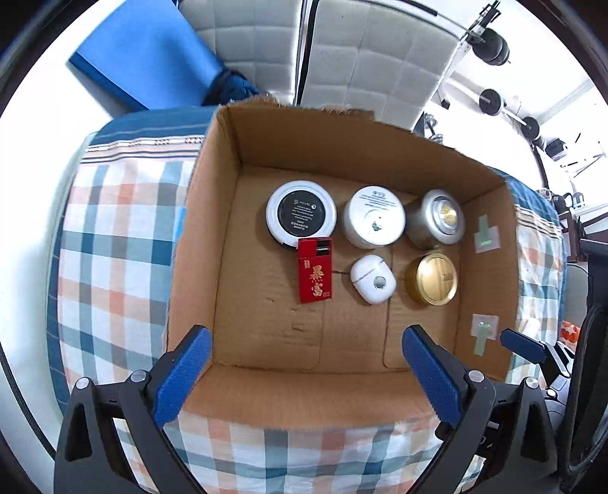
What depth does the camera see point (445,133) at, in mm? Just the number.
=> 1174
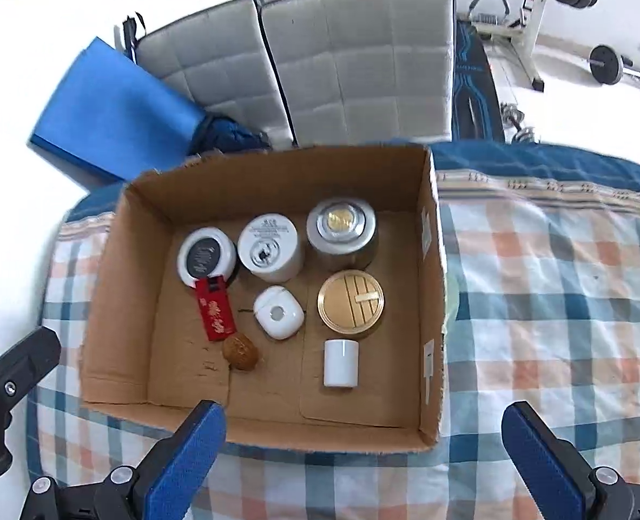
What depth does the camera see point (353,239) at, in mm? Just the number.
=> 294
